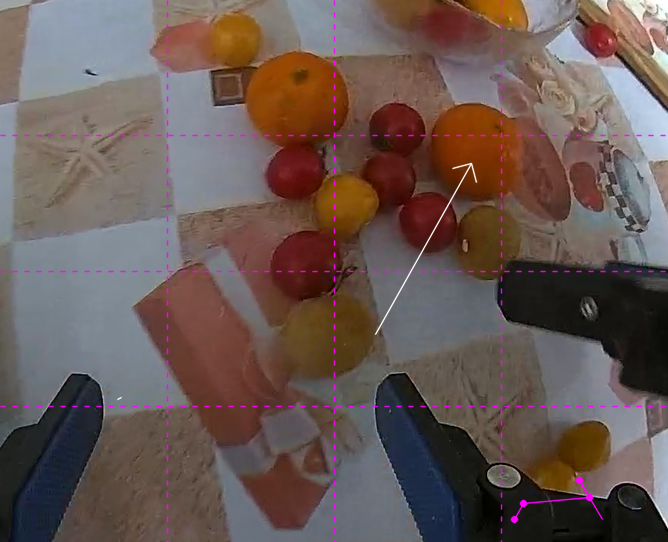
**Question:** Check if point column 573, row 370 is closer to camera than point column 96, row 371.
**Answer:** no

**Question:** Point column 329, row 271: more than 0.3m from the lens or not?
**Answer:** no

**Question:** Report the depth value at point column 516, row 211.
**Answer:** approximately 0.194m

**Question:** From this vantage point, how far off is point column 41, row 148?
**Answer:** approximately 0.155m

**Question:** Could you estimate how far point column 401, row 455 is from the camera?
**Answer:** approximately 0.100m

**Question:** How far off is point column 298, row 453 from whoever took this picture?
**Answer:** approximately 0.148m

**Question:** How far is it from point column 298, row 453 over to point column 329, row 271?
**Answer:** approximately 0.061m

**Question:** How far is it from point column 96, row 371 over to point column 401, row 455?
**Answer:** approximately 0.101m

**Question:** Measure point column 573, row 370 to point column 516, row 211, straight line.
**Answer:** approximately 0.071m

